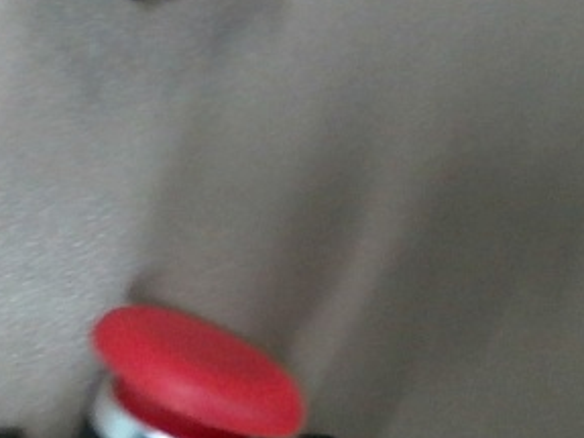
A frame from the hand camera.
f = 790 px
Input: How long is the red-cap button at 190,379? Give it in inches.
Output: 1.5
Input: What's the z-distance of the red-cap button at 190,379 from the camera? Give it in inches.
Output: 5.1
